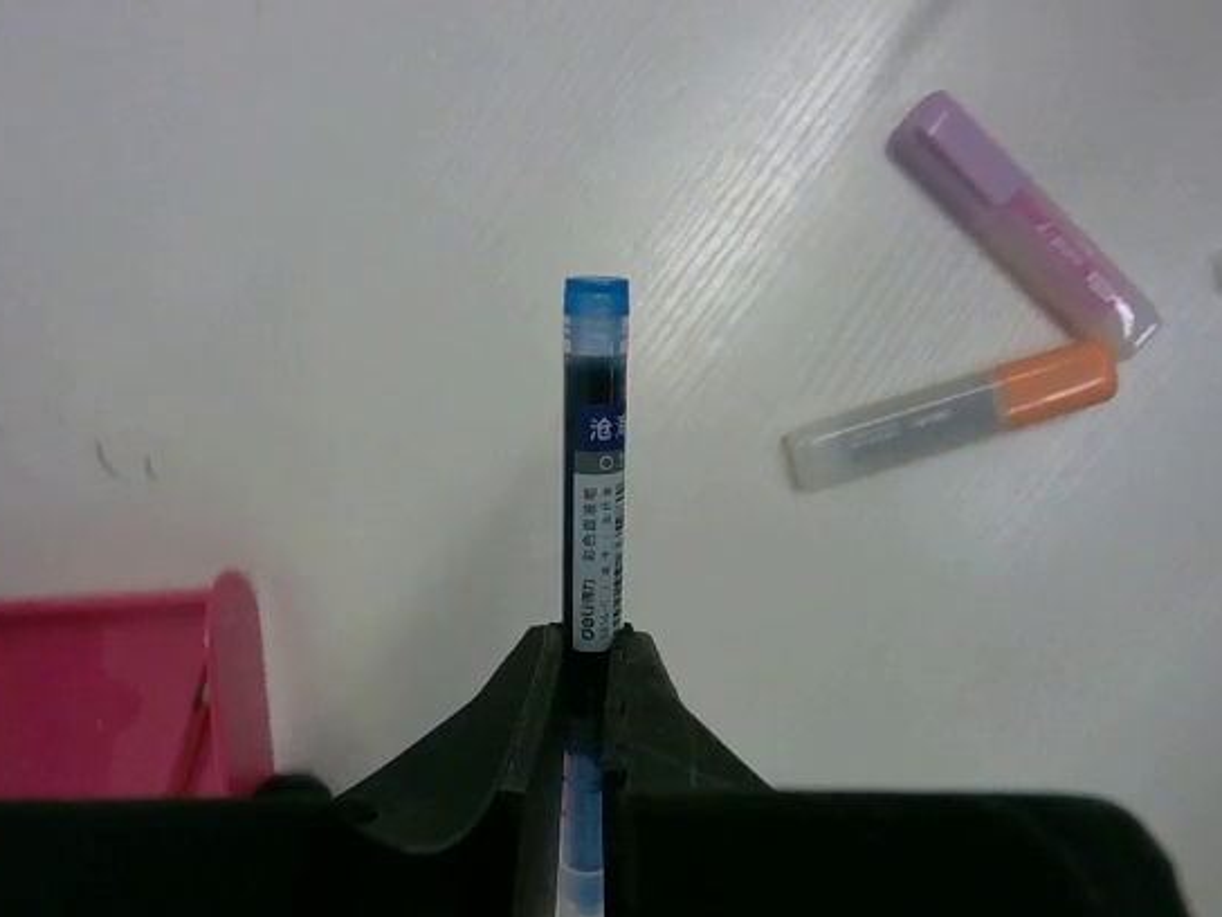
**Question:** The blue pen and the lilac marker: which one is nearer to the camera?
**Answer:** The blue pen.

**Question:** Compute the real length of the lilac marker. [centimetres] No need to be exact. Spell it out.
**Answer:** Twelve centimetres.

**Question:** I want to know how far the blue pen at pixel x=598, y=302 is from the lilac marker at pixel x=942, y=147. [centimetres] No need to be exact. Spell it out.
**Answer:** Twenty-three centimetres.

